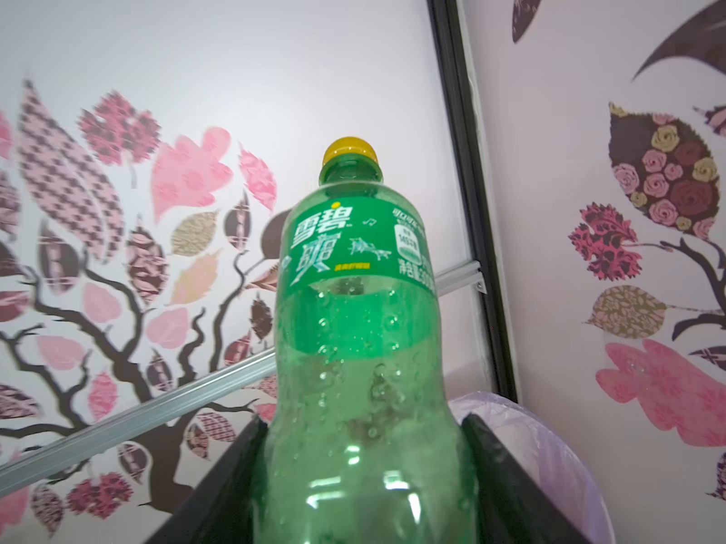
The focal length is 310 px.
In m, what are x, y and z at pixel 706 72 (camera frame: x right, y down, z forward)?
(0.251, -0.137, 0.215)

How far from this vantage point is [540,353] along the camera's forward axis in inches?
20.54

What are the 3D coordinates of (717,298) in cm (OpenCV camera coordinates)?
(30.2, 2.1, 26.0)

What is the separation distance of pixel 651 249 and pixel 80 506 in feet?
2.769

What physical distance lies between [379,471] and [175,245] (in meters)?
0.463

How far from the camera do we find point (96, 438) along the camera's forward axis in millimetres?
447

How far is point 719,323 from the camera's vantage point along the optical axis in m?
0.264

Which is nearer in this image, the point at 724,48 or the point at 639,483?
the point at 724,48

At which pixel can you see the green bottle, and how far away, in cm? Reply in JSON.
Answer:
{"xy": [356, 306], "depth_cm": 8.2}

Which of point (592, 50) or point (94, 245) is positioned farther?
point (94, 245)

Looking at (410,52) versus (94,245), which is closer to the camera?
(94,245)

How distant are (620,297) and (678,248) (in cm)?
8.6

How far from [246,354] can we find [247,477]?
46.9cm

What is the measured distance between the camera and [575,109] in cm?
31.7

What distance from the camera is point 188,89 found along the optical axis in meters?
0.388

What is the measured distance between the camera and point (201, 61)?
38.5cm

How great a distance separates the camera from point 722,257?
0.807 ft

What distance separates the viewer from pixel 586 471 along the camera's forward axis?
32.5cm
